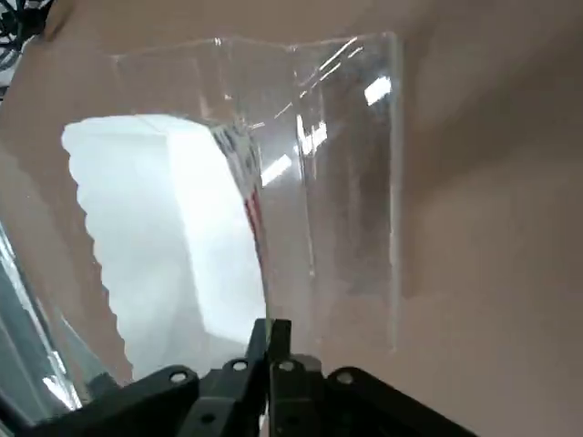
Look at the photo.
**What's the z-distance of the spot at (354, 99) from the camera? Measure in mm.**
288

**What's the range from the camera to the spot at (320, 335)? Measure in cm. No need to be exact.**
40

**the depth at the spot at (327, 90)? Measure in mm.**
292

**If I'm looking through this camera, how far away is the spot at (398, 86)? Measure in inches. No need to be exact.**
11

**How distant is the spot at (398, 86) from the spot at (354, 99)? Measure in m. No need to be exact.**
0.03

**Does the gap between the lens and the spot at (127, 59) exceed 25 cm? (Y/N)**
Y

